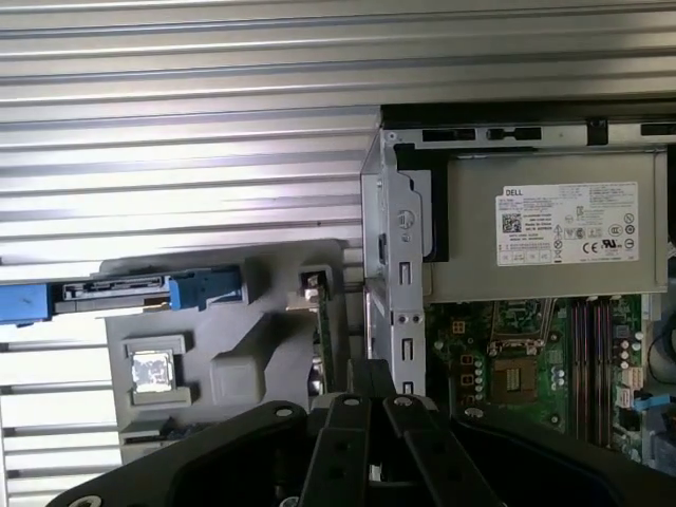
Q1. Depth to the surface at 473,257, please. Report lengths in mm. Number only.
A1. 222

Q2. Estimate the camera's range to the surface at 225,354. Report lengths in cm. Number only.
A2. 24.3

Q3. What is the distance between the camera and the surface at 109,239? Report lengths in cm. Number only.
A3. 37.5

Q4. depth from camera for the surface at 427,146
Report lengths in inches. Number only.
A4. 8.2

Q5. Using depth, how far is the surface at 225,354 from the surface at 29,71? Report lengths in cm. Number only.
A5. 32.9

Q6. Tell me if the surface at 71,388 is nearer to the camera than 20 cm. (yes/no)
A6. no

